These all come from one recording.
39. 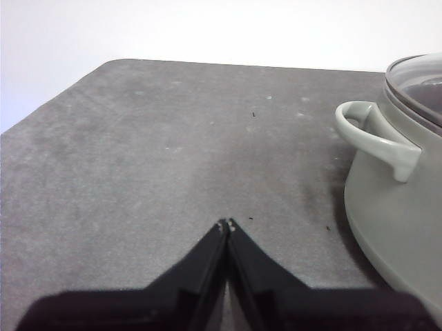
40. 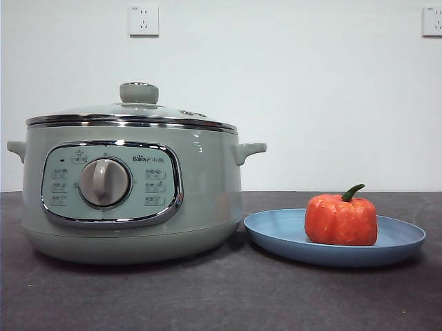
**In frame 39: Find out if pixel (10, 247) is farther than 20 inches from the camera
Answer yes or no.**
No

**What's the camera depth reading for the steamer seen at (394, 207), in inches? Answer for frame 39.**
Around 8.2 inches

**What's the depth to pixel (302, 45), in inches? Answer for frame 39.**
Around 28.4 inches

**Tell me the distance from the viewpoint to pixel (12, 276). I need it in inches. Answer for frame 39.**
Around 9.5 inches

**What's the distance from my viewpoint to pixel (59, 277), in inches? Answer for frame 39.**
Around 9.5 inches

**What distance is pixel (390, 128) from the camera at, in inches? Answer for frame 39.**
Around 8.1 inches

